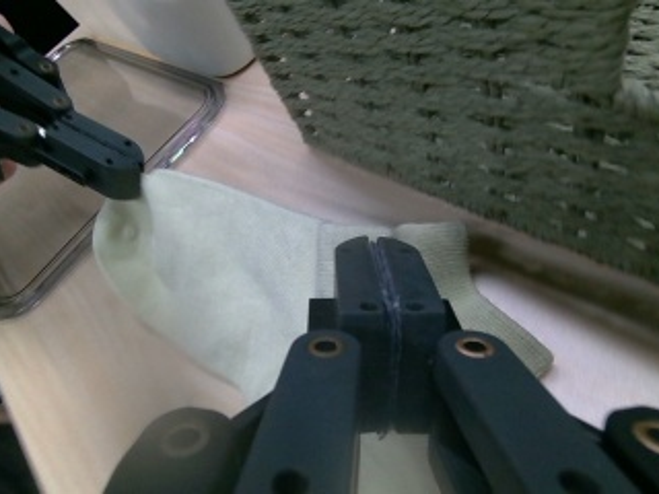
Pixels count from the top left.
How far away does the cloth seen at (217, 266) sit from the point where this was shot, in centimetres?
Approximately 17.7 cm.
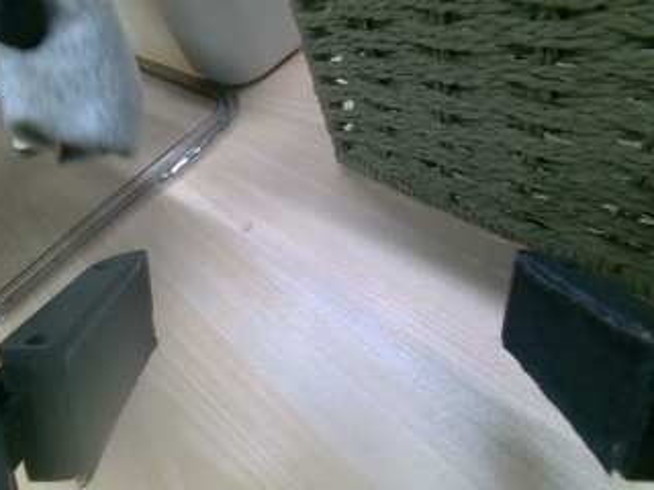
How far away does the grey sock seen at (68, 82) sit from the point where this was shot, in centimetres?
Approximately 14.9 cm.
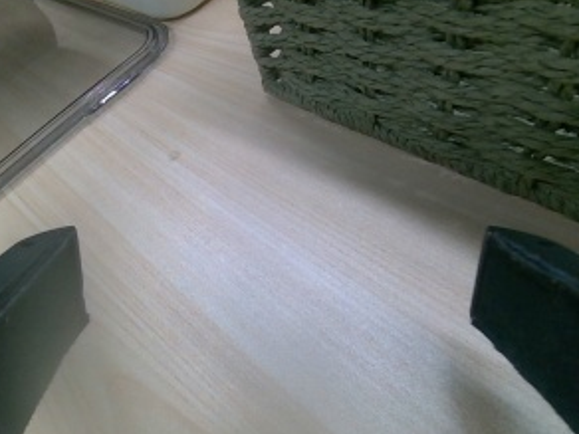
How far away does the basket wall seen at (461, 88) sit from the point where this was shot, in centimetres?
Approximately 13.0 cm.
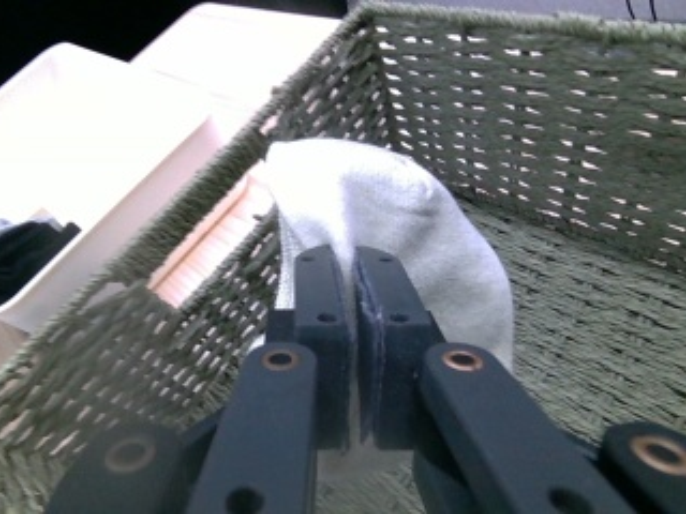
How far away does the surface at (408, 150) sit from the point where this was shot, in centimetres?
Approximately 29.6 cm.
